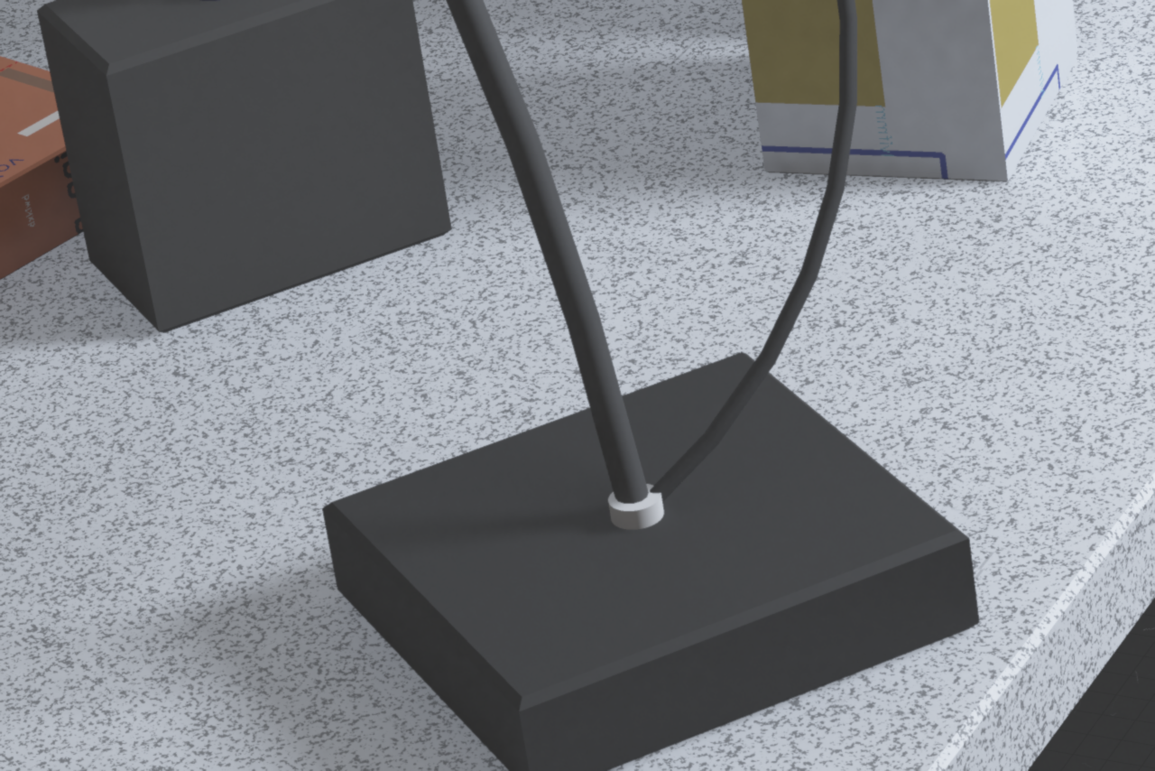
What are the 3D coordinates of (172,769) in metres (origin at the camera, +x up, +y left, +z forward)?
(-0.087, 0.092, 1.170)

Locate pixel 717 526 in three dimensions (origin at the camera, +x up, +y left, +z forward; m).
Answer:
(-0.032, -0.032, 1.177)

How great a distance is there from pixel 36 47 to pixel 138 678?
36.2 cm

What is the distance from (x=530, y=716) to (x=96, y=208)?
0.293 metres

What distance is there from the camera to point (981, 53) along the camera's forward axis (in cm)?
134.4

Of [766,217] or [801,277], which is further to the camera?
[766,217]

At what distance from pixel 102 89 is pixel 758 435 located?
217 millimetres

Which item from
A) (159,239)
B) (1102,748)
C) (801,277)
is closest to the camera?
(801,277)

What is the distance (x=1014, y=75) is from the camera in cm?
136.1

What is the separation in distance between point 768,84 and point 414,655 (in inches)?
9.86

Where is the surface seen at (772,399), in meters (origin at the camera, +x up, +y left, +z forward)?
(-0.003, -0.046, 1.225)

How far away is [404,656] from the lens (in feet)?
3.909

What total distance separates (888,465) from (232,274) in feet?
0.673

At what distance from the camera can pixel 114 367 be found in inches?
52.80

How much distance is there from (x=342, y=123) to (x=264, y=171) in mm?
24

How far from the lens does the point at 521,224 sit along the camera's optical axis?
1.380m

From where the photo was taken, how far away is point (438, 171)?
136.9 centimetres

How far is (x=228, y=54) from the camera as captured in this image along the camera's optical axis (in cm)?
132.8

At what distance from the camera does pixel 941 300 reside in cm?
131.1

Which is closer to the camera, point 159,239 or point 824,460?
point 824,460

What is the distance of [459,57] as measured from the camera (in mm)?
1475

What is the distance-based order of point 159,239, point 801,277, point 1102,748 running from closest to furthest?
point 801,277 → point 159,239 → point 1102,748

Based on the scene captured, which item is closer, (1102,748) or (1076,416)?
(1076,416)
